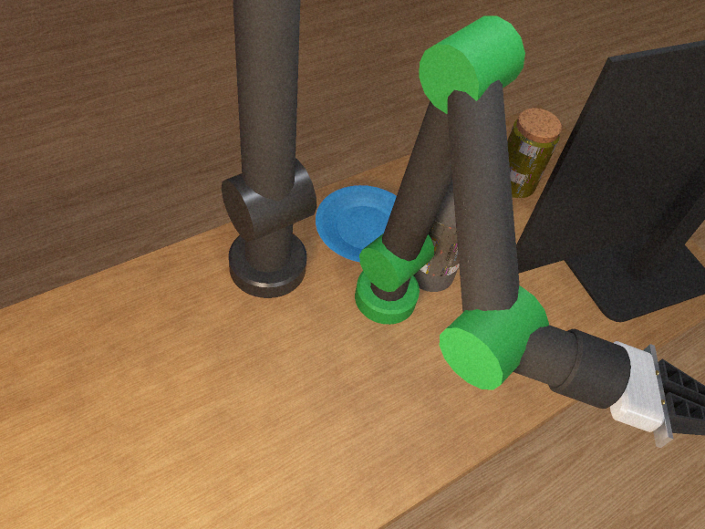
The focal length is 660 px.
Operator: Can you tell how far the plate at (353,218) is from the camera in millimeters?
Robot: Roughly 1065 millimeters
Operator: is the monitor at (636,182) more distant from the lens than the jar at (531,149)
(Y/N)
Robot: N
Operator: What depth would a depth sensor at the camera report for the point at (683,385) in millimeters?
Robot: Roughly 650 millimeters
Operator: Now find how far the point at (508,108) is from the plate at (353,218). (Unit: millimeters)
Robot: Roughly 1622 millimeters
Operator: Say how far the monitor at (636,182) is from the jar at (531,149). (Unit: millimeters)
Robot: Roughly 232 millimeters
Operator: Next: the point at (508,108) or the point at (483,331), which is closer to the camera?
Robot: The point at (483,331)
